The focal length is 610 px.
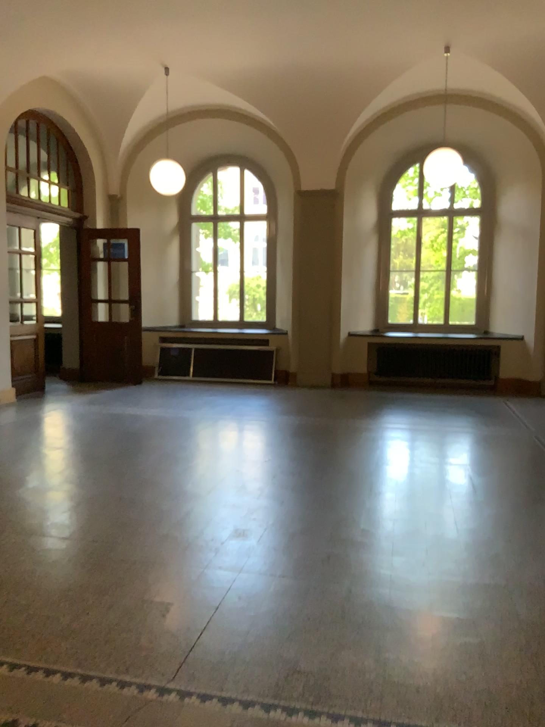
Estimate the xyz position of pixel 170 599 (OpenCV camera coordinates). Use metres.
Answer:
(-0.50, 1.20, 2.99)

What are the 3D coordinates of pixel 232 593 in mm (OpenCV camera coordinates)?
(-194, 1194, 3059)

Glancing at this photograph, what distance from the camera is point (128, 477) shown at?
197 inches

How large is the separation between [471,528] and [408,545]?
545 mm

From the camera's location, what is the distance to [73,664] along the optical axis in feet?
8.07

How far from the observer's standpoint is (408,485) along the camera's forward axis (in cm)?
485

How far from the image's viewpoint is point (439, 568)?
3.39 metres

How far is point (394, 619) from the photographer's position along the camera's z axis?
9.30 feet

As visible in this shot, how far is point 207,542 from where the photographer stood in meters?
3.70

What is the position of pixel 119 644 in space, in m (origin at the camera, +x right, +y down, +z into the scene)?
(-0.65, 1.23, 2.60)

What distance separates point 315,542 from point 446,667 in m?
1.32

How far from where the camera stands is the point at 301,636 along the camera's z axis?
2.67m

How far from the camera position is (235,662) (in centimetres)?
247

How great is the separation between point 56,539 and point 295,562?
4.79 ft

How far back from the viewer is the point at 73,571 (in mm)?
3289
